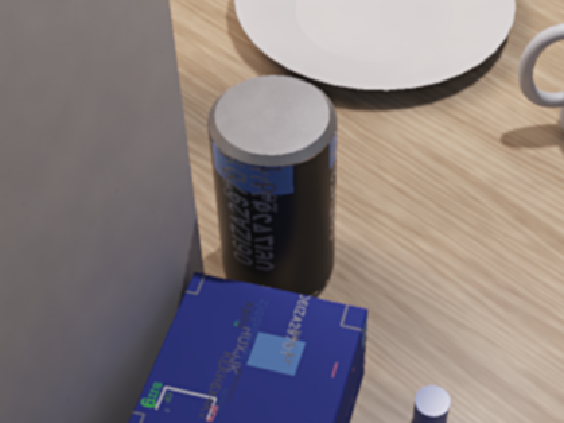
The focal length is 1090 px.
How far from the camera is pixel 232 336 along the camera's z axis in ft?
1.776

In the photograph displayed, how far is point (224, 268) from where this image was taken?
0.635 metres

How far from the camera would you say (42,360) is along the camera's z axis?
0.452 metres

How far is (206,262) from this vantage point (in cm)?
65.1

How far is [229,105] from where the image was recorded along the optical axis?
1.843 ft

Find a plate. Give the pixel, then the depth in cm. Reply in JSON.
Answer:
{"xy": [374, 2], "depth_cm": 80.5}

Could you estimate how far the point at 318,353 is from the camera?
53.3 cm

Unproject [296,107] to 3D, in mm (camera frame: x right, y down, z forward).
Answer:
(8, -53, 560)

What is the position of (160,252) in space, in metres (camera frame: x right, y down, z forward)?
(-0.058, 0.020, 0.532)

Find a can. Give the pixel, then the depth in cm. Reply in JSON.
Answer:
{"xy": [275, 182], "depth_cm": 54.7}

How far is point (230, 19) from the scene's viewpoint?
800 millimetres

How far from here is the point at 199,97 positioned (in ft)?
2.447

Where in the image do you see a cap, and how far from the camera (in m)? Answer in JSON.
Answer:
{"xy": [431, 411], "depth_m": 0.554}

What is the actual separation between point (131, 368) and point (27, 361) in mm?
106
